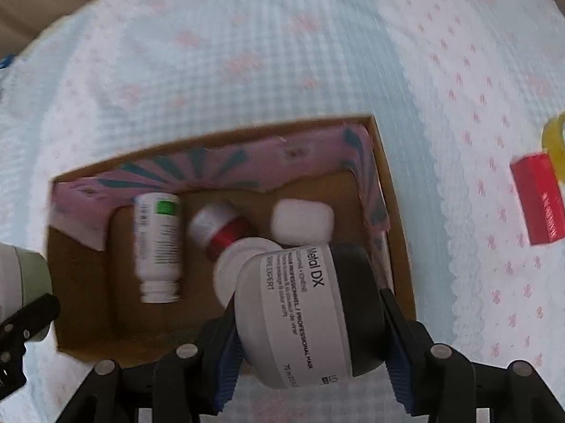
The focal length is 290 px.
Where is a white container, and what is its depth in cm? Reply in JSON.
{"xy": [304, 221], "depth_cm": 25.7}
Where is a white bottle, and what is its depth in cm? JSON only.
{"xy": [158, 245], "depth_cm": 23.5}
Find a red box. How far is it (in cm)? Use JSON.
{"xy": [541, 198], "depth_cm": 23.2}
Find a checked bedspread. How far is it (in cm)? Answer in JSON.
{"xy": [264, 57], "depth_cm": 31.0}
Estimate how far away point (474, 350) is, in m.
0.24
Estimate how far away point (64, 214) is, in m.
0.21
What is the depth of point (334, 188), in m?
0.28
